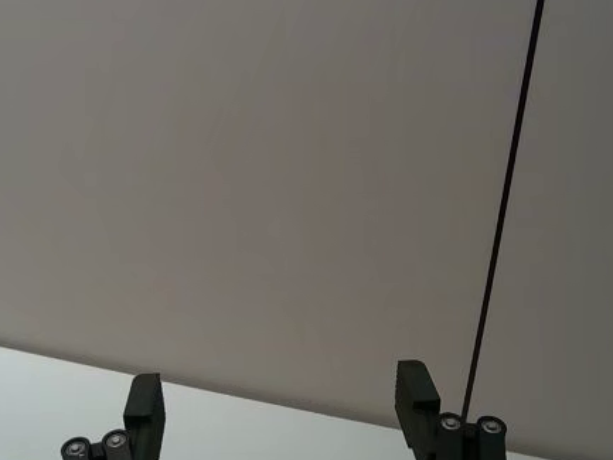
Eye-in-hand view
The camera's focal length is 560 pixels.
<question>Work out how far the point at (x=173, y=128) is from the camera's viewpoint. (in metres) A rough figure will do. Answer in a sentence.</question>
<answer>The depth of the point at (x=173, y=128) is 0.41 m.</answer>
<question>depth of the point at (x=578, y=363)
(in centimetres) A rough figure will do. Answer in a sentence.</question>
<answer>From the viewpoint of this photo, the point at (x=578, y=363) is 41 cm away.</answer>
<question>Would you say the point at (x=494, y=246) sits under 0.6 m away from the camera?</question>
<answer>Yep.</answer>
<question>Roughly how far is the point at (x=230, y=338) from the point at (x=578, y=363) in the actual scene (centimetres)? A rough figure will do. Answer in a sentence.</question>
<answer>The distance separating the point at (x=230, y=338) and the point at (x=578, y=363) is roughly 27 cm.</answer>
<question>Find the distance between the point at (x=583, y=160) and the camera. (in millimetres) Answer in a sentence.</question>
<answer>From where the picture was taken, the point at (x=583, y=160) is about 358 mm away.</answer>
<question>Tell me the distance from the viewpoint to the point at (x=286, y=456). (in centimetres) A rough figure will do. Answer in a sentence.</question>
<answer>Looking through the camera, the point at (x=286, y=456) is about 43 cm away.</answer>
